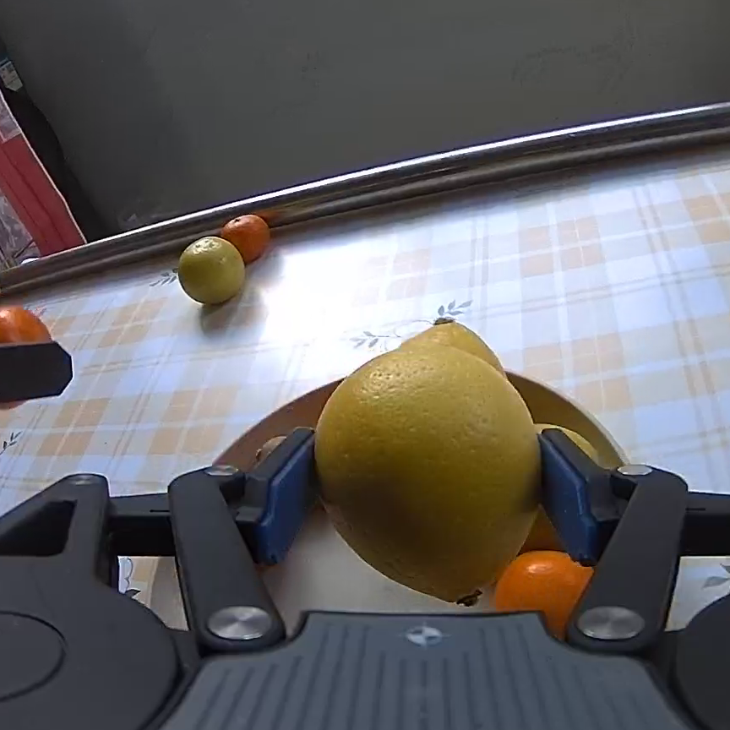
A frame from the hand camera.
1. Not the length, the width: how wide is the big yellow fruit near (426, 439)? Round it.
Approximately 5 cm
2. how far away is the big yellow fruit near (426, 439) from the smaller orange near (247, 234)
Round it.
Approximately 37 cm
